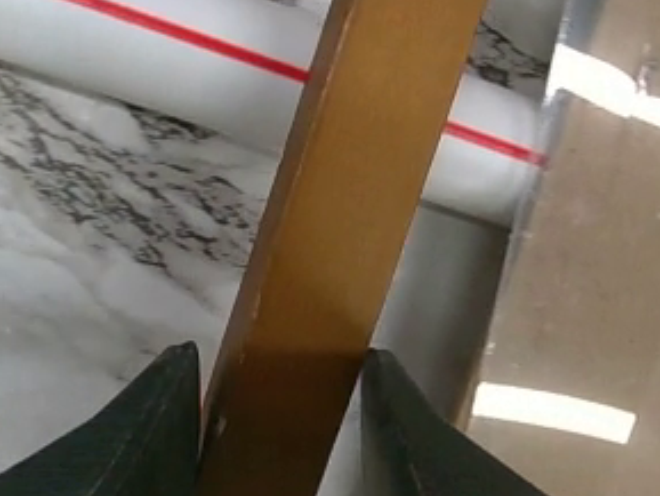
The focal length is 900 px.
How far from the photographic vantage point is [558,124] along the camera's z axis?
16.0cm

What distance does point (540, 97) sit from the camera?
0.190 metres

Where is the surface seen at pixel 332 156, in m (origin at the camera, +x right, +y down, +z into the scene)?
(0.000, -0.013, 0.132)

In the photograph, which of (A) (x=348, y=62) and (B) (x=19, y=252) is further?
(B) (x=19, y=252)

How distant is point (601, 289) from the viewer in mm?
167

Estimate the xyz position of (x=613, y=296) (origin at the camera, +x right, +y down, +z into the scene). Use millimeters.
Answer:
(53, 9, 168)

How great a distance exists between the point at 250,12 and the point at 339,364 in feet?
0.201

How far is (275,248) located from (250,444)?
1.23 inches

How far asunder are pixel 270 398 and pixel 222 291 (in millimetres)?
46

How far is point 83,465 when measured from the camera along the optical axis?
9.4 centimetres

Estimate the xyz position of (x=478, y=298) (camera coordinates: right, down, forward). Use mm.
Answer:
(32, 11, 192)

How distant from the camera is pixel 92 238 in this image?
17.3 centimetres

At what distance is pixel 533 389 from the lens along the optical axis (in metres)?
0.168

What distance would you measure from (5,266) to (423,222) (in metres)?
0.084

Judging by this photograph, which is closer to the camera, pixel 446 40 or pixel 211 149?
pixel 446 40

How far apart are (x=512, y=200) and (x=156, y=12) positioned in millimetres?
71

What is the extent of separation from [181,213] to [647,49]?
0.092m

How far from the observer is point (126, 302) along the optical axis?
176mm

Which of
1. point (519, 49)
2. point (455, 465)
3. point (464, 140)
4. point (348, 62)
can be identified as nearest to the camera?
point (455, 465)

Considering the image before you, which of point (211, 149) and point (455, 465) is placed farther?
point (211, 149)

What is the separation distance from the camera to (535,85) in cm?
19.0

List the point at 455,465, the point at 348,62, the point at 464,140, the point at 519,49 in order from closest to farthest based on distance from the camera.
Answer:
1. the point at 455,465
2. the point at 348,62
3. the point at 464,140
4. the point at 519,49

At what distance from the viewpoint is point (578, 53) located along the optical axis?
0.158m
